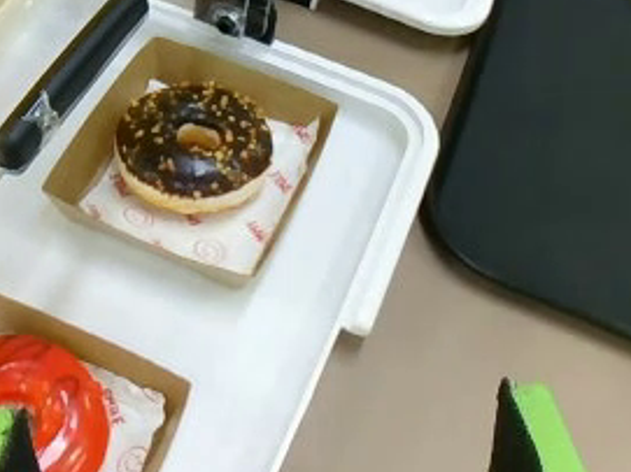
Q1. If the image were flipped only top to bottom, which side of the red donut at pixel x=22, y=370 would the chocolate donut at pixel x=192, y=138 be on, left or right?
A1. right

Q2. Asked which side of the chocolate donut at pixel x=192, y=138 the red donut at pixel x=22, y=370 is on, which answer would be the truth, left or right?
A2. left

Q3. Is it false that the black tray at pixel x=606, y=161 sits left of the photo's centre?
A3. yes

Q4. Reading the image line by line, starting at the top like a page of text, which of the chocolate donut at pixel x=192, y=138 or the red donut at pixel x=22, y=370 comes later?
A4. the red donut

